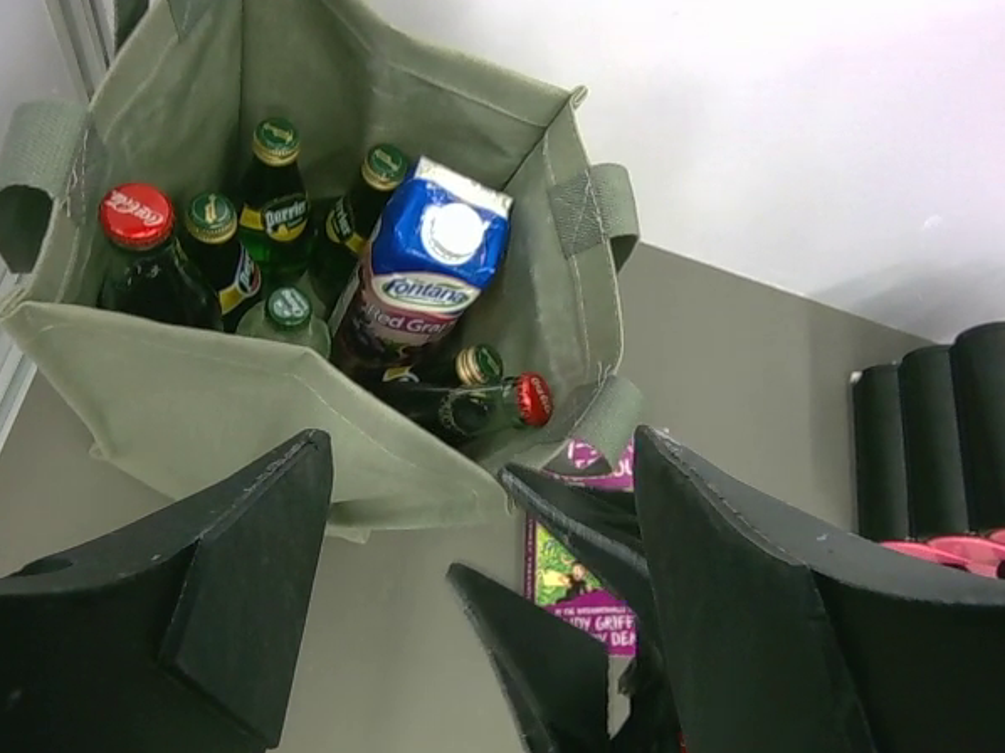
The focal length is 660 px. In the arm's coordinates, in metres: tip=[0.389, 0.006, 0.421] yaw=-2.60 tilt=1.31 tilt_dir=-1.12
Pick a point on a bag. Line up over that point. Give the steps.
Bag: at (252, 37)
Spot straight below the gripper: (312, 590)
Gap right in the picture ≈ -0.087 m
Gap up in the picture ≈ 0.287 m
Picture right, in the arm's axes = (cos(yaw), sin(yaw)) = (cos(-2.60), sin(-2.60)) = (-0.857, -0.516)
Picture up, in the arm's axes = (-sin(yaw), cos(yaw)) = (0.516, -0.857)
Move = gap right × picture right + gap up × picture up = -0.087 × (-0.857, -0.516) + 0.287 × (0.516, -0.857) = (0.223, -0.201) m
Target = tip + move = (0.389, 0.006) + (0.223, -0.201) = (0.612, -0.195) m
Length of the move = √(0.223² + (-0.201)²) = 0.300 m
Lined up already (within 0.02 m)? 0.300 ≥ 0.02, so no
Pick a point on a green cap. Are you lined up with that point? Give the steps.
Green cap: at (210, 214)
Spot straight below the gripper: (312, 590)
Gap right in the picture ≈ -0.096 m
Gap up in the picture ≈ 0.191 m
Picture right, in the arm's axes = (cos(yaw), sin(yaw)) = (cos(-2.60), sin(-2.60)) = (-0.857, -0.516)
Picture up, in the arm's axes = (-sin(yaw), cos(yaw)) = (0.516, -0.857)
Move = gap right × picture right + gap up × picture up = -0.096 × (-0.857, -0.516) + 0.191 × (0.516, -0.857) = (0.181, -0.114) m
Target = tip + move = (0.389, 0.006) + (0.181, -0.114) = (0.570, -0.108) m
Length of the move = √(0.181² + (-0.114)²) = 0.214 m
Lined up (within 0.02 m)? 0.214 ≥ 0.02, so no
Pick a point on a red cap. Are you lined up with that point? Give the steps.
Red cap: at (136, 210)
Spot straight below the gripper: (312, 590)
Gap right in the picture ≈ -0.110 m
Gap up in the picture ≈ 0.121 m
Picture right, in the arm's axes = (cos(yaw), sin(yaw)) = (cos(-2.60), sin(-2.60)) = (-0.857, -0.516)
Picture up, in the arm's axes = (-sin(yaw), cos(yaw)) = (0.516, -0.857)
Move = gap right × picture right + gap up × picture up = -0.110 × (-0.857, -0.516) + 0.121 × (0.516, -0.857) = (0.157, -0.047) m
Target = tip + move = (0.389, 0.006) + (0.157, -0.047) = (0.546, -0.041) m
Length of the move = √(0.157² + (-0.047)²) = 0.164 m
Lined up (within 0.02 m)? 0.164 ≥ 0.02, so no
